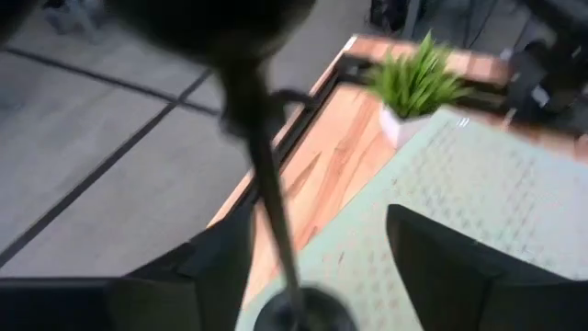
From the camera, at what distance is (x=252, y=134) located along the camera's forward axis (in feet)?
0.263

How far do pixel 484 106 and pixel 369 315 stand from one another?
17.52 inches

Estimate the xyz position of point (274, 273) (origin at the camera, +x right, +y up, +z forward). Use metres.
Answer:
(-0.032, -0.149, 0.430)

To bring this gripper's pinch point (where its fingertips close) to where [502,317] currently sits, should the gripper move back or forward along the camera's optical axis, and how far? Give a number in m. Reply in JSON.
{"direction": "back", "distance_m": 0.054}

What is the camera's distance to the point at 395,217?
99 mm

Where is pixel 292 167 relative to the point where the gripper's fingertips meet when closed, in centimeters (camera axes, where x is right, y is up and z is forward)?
(-1.6, 2.3, 39.7)

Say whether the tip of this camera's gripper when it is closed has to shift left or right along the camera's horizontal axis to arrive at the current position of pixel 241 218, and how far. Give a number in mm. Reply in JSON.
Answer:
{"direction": "left", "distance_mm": 27}

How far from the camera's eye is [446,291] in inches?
2.82

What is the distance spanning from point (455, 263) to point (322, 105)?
54.7cm

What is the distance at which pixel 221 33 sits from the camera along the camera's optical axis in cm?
5.9

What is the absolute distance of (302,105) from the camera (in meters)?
0.580

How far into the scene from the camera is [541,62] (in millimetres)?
447

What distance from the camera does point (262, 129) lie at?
0.263 ft

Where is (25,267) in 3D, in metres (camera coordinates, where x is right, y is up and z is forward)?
(-1.326, -0.474, 1.442)

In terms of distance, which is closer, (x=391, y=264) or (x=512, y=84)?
(x=391, y=264)

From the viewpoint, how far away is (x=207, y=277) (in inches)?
2.50

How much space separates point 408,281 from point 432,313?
0.013m

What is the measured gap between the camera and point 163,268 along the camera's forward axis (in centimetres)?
6.1

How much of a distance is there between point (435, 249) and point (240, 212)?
59 millimetres

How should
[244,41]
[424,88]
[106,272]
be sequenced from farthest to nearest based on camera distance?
[106,272]
[424,88]
[244,41]

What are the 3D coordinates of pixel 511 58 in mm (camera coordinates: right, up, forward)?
(391, 203, 534)

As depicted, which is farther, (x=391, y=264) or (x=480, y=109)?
(x=480, y=109)

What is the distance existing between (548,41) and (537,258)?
0.379 m

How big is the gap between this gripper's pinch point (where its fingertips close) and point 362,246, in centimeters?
17.9

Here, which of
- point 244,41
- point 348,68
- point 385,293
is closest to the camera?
point 244,41

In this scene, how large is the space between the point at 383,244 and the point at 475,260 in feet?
0.715

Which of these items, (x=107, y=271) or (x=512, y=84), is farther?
(x=107, y=271)
